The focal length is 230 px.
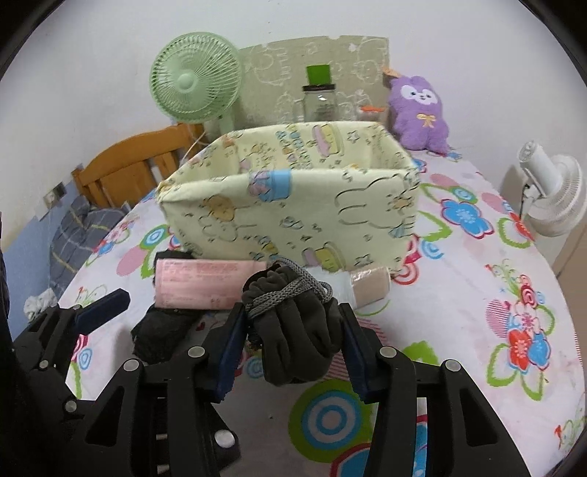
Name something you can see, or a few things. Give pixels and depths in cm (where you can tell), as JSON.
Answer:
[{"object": "glass jar", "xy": [319, 100]}, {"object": "white fan", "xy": [550, 194]}, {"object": "yellow cartoon-print fabric basket", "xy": [294, 216], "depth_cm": 14.9}, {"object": "purple plush toy", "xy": [420, 109], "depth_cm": 36.0}, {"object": "grey cord", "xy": [283, 294]}, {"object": "flowered table", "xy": [495, 294]}]

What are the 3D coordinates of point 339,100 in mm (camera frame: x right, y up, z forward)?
(127, 399, 493)

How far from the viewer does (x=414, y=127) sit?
0.38 m

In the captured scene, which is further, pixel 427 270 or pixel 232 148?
pixel 232 148

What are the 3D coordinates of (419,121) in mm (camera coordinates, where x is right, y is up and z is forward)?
(272, 277, 367)

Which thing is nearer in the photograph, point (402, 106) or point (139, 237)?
point (139, 237)

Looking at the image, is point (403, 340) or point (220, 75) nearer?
point (403, 340)

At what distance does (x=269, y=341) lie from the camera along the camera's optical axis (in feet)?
0.31

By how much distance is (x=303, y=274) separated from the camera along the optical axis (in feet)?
0.36

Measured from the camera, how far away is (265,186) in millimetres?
135

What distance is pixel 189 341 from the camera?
162 millimetres

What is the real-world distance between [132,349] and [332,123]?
12.51 inches

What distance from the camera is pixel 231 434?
6.1 centimetres

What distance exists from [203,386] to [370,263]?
146mm

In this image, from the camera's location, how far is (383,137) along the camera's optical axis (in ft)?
0.61

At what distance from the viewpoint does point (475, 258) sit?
17.7 centimetres

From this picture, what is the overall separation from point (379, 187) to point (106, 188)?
3.997ft

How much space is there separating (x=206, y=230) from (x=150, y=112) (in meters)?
0.74
